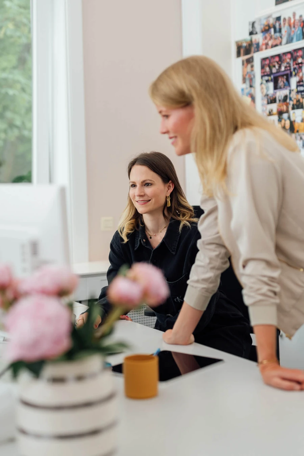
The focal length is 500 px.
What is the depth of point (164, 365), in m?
1.243
